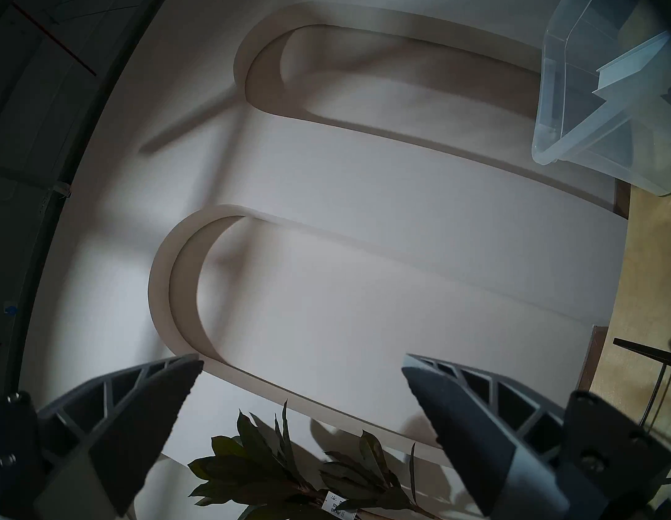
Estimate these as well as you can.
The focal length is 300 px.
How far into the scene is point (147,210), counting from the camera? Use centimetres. 146 cm
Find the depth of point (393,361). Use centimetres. 142 cm
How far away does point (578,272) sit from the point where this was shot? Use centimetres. 126 cm
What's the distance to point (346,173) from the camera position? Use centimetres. 139 cm
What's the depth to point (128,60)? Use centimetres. 165 cm
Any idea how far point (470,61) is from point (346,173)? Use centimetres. 106 cm
